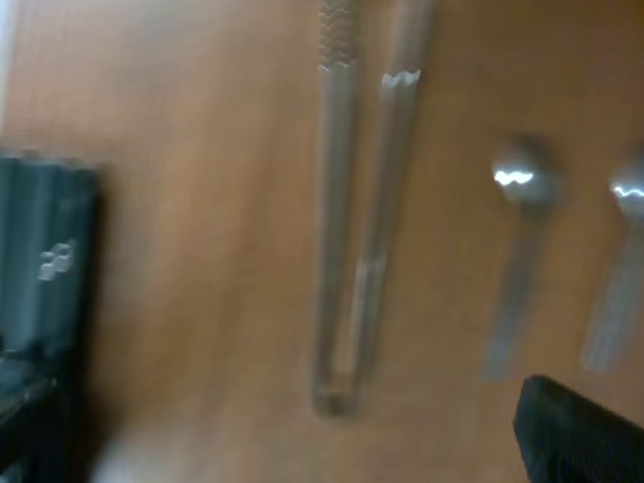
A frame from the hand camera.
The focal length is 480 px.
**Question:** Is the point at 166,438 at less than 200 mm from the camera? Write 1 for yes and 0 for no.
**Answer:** 0

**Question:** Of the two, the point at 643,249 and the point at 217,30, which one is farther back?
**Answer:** point at 643,249

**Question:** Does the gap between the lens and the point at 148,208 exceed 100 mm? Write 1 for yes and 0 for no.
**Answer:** 1

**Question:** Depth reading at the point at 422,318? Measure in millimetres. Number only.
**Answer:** 267

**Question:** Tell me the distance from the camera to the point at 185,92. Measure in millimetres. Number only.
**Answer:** 237

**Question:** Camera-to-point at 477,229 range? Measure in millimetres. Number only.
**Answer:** 263

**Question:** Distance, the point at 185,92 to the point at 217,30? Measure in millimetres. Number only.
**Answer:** 35

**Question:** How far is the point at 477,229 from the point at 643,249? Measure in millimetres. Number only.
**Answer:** 96

